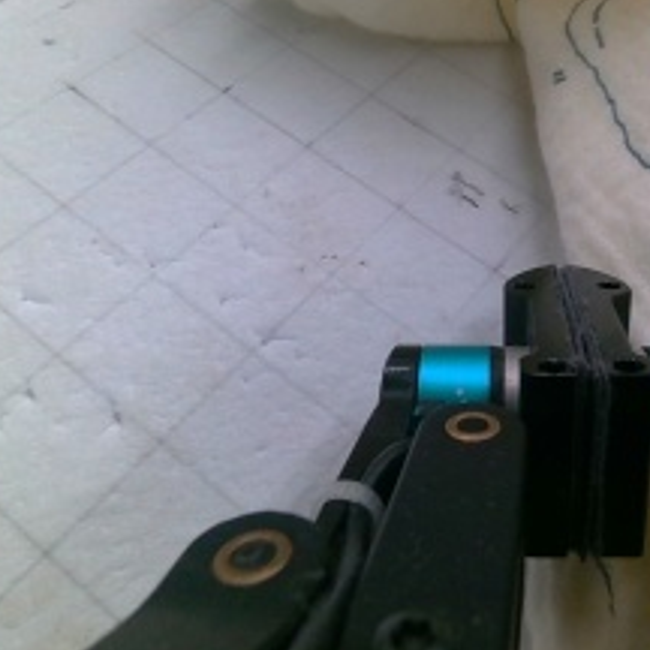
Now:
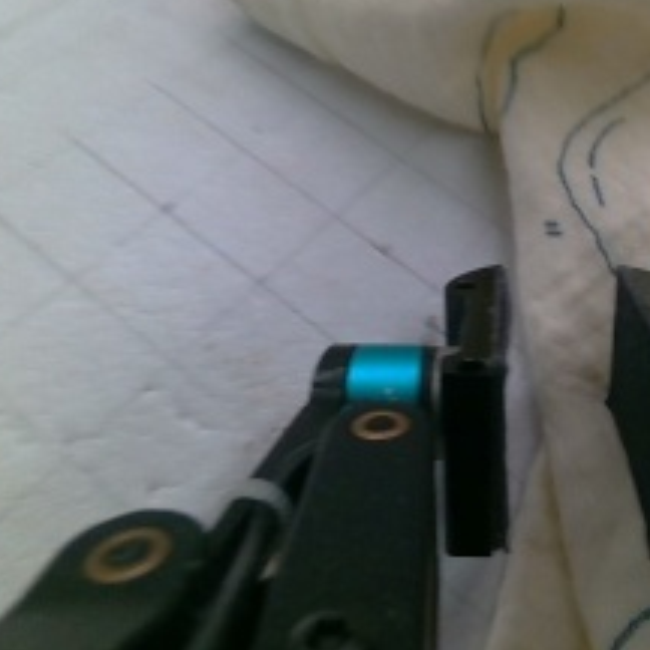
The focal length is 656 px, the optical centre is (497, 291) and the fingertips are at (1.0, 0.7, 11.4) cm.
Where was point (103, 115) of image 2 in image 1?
[171, 18]
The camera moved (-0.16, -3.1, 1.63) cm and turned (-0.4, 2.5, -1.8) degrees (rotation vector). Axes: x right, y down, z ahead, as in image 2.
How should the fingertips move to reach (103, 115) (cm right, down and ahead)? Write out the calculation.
Match in image 1: (171, 18)
Lens distortion: small
With the camera's turn undone = (171, 18) rotated by (0.4, -2.5, 1.8) degrees = (143, -5)
Shift in y = -5 - 115 = -120 px
Pixels from centre = -5 - 291 = -296 px
Depth = (focal length × move down - pixels from centre × move ahead) / shift = (656 × (-3.1) - (-296) × 1.63) / (-120) = (-2033.6 - (-482.48)) / (-120) = -1551.12 / (-120) = 12.9 cm
Right of the camera = (x - centre x) × depth / focal length = (103 - 497) × 12.9 / 656 = -7.7 cm
Down from the camera = (y - centre y) × depth / focal length = (115 - 291) × 12.9 / 656 = -3.5 cm
From the fingertips = (right, down, depth) - fingertips = (-7.7, -3.5, 12.9) - (1.0, 0.7, 11.4) = (-8.7, -4.2, 1.5) cm
Between the fingers? no
